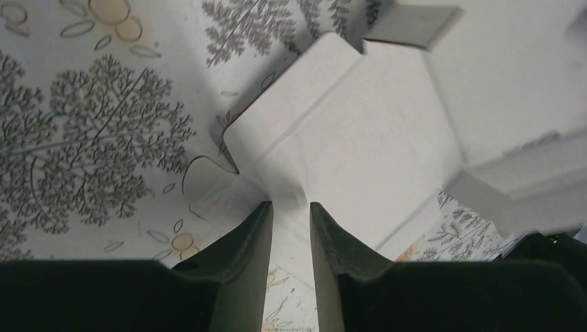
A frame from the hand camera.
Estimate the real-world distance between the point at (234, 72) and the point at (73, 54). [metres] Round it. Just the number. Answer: 0.05
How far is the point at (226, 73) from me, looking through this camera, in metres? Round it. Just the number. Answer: 0.12
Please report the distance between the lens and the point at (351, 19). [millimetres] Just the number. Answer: 137
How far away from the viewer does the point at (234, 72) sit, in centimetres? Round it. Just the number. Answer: 12
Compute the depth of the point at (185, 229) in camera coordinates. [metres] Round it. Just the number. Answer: 0.14
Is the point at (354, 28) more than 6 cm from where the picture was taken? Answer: Yes
